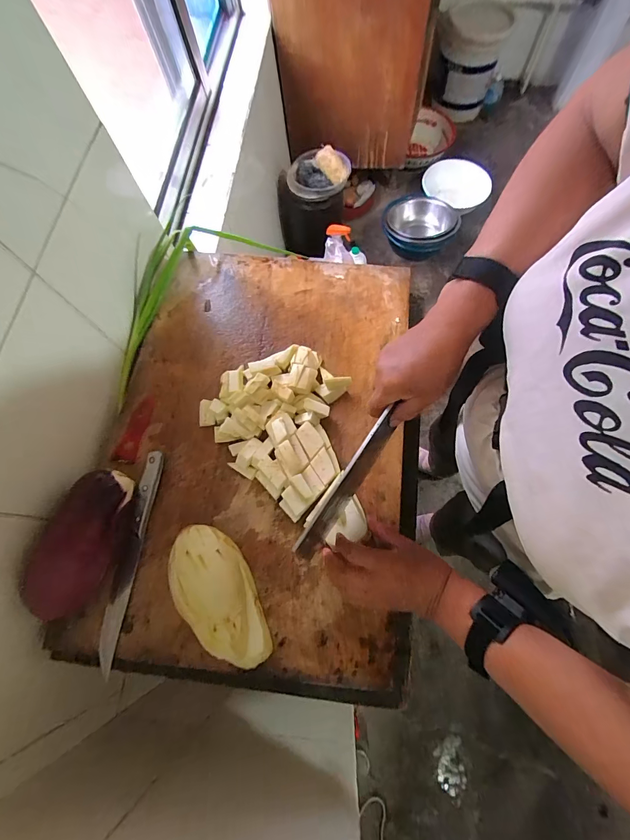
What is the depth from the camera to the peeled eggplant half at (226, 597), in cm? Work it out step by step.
Edges: (194, 524), (239, 668)
Physical size across the view ≈ 17.0 cm
Apparent size = √((239 - 194)² + (668 - 524)²) = 151 px
Focal length ≈ 360 px
Distance = focal length · physical size / apparent size = 360 · 17.0 / 151 = 40.5 cm
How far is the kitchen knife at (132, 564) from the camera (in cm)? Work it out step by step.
Edges: (158, 450), (100, 670)
Physical size across the view ≈ 27.3 cm
Apparent size = √((158 - 100)² + (670 - 450)²) = 228 px
Distance = focal length · physical size / apparent size = 360 · 27.3 / 228 = 43.1 cm
